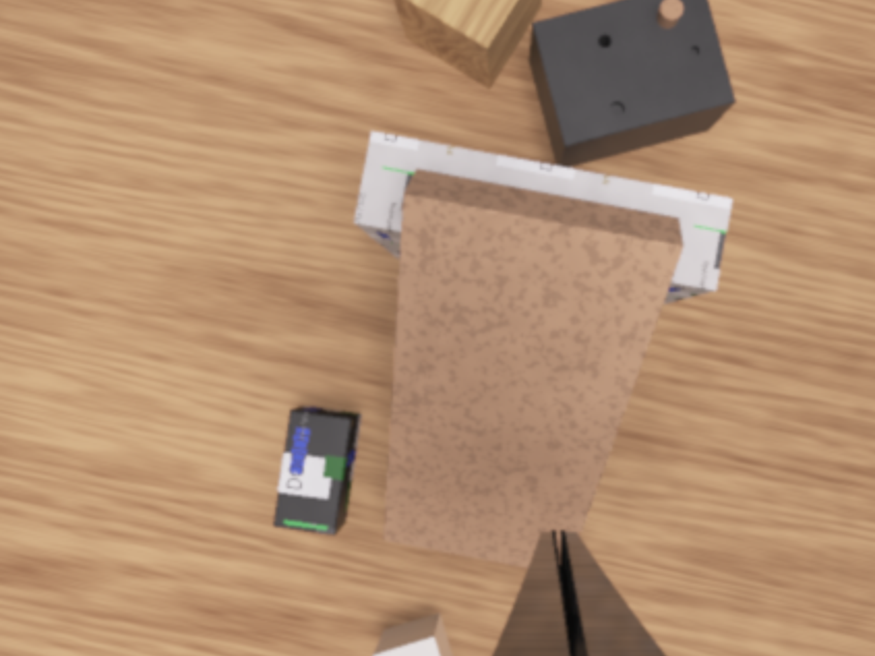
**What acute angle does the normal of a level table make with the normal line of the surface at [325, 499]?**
About 0°.

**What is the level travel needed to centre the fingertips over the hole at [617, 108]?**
About 151 millimetres.

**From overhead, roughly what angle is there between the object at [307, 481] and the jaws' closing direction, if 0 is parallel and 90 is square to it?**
About 82°.

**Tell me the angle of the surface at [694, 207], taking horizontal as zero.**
About 0°.

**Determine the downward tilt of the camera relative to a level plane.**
About 84°.

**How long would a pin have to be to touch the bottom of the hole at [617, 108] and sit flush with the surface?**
About 3 millimetres.

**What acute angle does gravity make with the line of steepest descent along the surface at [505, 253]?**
About 50°.

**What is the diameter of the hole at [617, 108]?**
About 7 millimetres.

